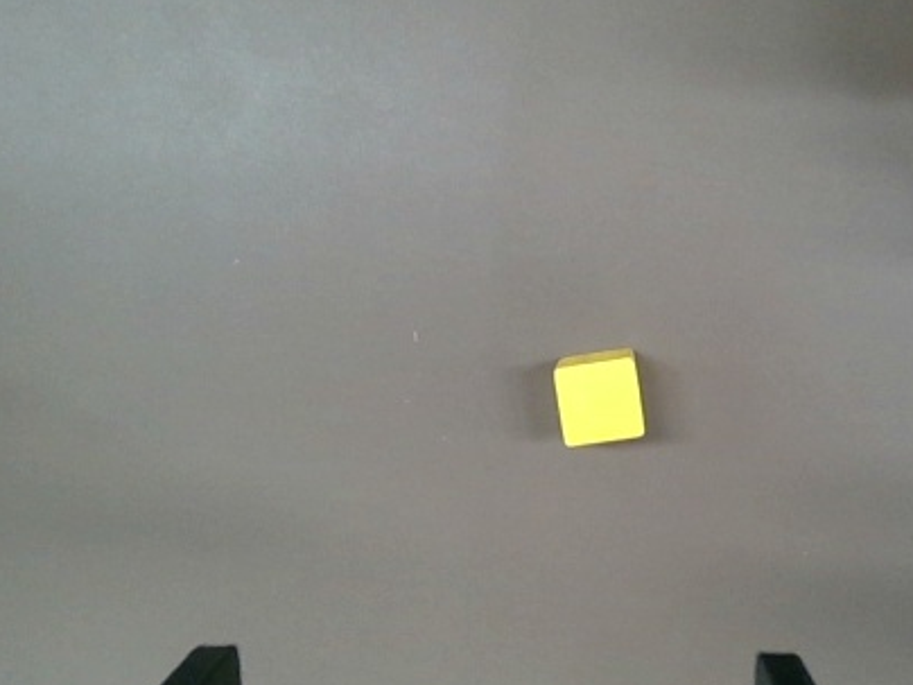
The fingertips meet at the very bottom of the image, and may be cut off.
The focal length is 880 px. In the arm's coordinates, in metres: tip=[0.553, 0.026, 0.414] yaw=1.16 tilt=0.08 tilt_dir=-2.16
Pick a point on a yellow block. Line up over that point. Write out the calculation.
Yellow block: at (600, 408)
Where the gripper would land: (587, 391)
Offset right in the image ≈ 0.007 m
Offset up in the image ≈ -0.010 m
Image right, in the arm's axes = (cos(yaw), sin(yaw)) = (cos(1.16), sin(1.16)) = (0.399, 0.917)
Image up, in the arm's axes = (-sin(yaw), cos(yaw)) = (-0.917, 0.399)
Move = offset right · image right + offset up · image up = 0.007 · (0.399, 0.917) + (-0.010) · (-0.917, 0.399) = (0.012, 0.002) m
New position = tip + move = (0.553, 0.026) + (0.012, 0.002) = (0.565, 0.028) m
Length of the move = √(0.012² + 0.002²) = 0.012 m
Already lined up (within 0.02 m)? 0.012 < 0.02, so yes
